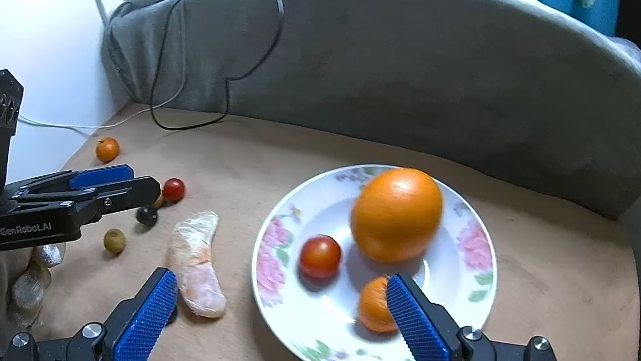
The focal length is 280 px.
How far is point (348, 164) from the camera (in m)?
0.29
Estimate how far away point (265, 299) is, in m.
0.18
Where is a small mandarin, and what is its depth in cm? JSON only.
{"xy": [374, 305], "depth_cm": 15.8}
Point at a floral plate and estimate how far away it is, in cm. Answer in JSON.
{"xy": [483, 281], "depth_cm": 15.0}
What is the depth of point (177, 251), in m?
0.22
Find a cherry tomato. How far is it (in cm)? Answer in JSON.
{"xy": [319, 256], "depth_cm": 19.3}
